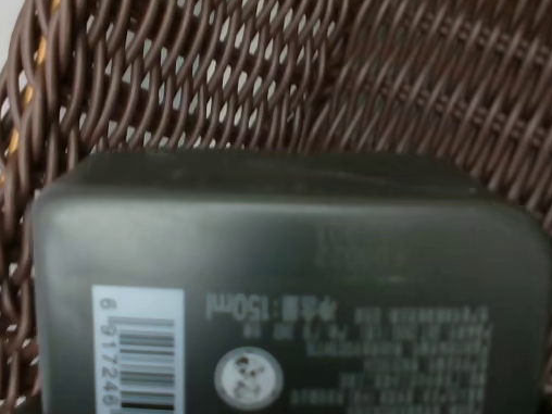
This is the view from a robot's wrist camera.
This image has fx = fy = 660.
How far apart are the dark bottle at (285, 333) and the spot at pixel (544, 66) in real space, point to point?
145 mm
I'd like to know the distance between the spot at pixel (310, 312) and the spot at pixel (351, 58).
147 mm
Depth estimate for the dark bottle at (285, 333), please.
77 mm
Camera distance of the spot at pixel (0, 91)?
161 mm
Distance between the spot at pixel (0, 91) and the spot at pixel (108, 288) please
103 mm
